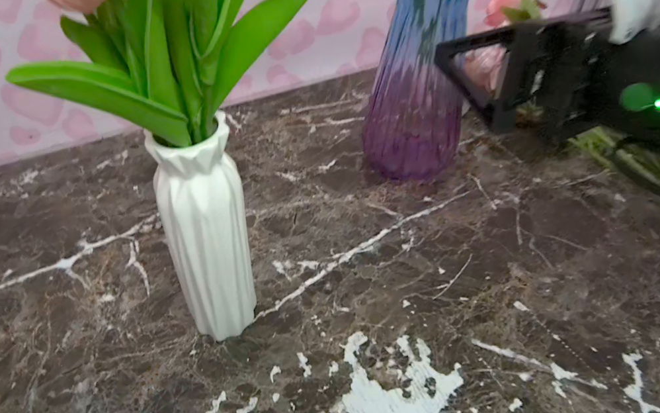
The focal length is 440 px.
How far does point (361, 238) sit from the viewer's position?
1.490ft

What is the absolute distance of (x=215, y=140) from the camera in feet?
0.831

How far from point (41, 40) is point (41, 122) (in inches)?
4.11

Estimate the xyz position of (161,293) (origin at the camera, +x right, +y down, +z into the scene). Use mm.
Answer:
(-159, 76, 395)

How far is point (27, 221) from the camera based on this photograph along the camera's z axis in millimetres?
451

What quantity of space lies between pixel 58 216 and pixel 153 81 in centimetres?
34.7

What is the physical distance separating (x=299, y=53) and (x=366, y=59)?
113mm

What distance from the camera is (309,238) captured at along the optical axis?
451 millimetres

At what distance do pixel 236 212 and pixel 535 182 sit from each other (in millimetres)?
365

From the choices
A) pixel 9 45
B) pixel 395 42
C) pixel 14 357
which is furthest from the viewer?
pixel 9 45

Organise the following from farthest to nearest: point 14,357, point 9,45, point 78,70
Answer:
point 9,45 > point 14,357 > point 78,70

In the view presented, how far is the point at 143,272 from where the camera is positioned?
0.410m

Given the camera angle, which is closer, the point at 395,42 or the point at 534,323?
the point at 534,323

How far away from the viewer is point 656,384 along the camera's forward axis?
1.199 ft

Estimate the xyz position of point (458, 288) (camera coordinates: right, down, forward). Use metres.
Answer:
(0.110, 0.069, 0.416)

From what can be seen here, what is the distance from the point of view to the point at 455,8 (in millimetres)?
406

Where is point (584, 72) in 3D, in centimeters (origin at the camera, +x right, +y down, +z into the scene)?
(14.5, -7.3, 28.3)

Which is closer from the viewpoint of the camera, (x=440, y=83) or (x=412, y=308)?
(x=412, y=308)

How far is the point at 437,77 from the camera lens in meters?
0.445

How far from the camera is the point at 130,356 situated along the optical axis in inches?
13.84

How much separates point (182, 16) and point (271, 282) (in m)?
0.262

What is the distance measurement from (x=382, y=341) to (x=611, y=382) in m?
0.166

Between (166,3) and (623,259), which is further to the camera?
(623,259)
